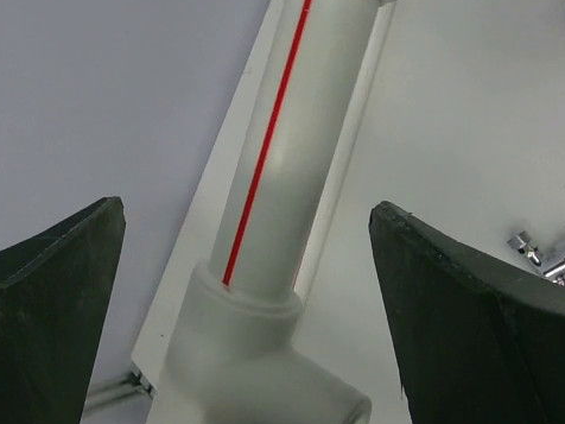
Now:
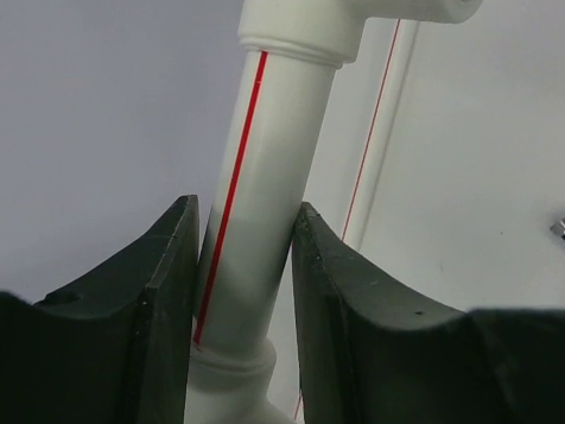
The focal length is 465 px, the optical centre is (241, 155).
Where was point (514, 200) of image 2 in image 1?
[474, 213]
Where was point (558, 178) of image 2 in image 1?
[515, 194]
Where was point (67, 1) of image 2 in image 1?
[28, 0]
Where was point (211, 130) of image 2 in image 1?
[175, 136]
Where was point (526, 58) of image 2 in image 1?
[487, 78]
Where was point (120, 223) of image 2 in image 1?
hidden
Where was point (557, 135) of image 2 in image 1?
[514, 153]
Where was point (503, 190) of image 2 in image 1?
[464, 204]
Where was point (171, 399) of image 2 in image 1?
on the gripper
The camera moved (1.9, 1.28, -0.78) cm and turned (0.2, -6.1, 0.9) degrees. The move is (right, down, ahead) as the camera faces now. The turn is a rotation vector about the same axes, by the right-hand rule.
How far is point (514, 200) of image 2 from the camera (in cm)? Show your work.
Same point in image 1: (474, 213)
Lens distortion: small
Without the rotation = (474, 213) rotated by (-0.2, 6.1, -0.9) degrees = (541, 214)
Disparity in x = 541 - 514 = 27 px
Pixels from centre = 541 - 241 = 300 px
Depth = (focal length * move right - pixels from centre * move ahead) / disparity = (465 * 1.9 - 300 * (-0.78)) / 27 = (883.5 - (-234)) / 27 = 1117.5 / 27 = 41.4 cm
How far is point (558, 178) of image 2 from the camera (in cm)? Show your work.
Same point in image 1: (515, 194)
Lens distortion: small
Without the rotation = (515, 194) rotated by (-0.2, 6.1, -0.9) degrees = (587, 194)
Disparity in x = 587 - 558 = 29 px
Pixels from centre = 587 - 241 = 346 px
Depth = (focal length * move right - pixels from centre * move ahead) / disparity = (465 * 1.9 - 346 * (-0.78)) / 29 = (883.5 - (-269.88)) / 29 = 1153.38 / 29 = 39.8 cm
